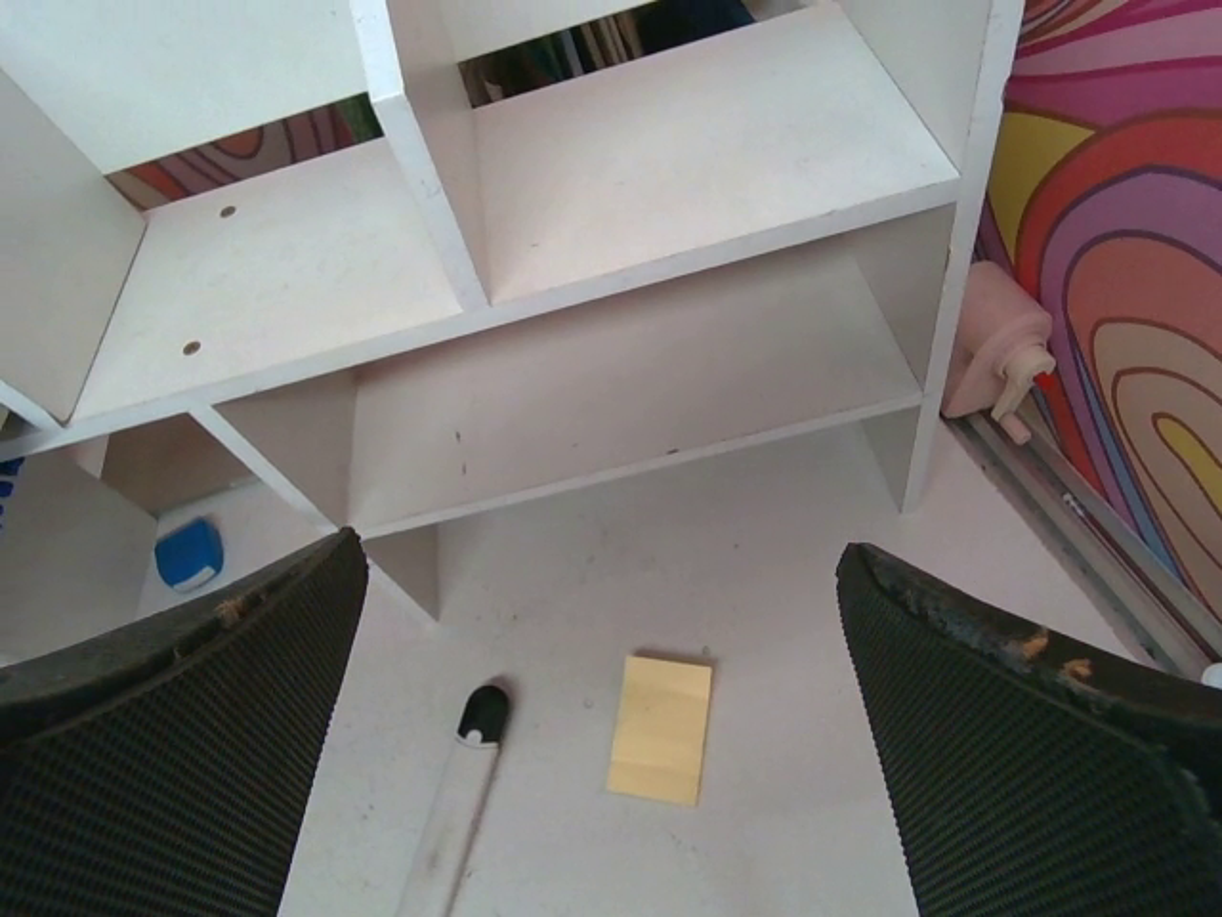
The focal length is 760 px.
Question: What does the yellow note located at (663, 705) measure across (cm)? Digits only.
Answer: 4.9

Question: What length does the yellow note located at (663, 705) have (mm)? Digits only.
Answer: 74

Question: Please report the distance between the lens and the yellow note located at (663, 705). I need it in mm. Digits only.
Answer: 437

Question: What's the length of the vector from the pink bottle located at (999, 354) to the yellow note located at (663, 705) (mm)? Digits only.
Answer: 294

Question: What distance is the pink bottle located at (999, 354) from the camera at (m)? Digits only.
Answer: 0.460

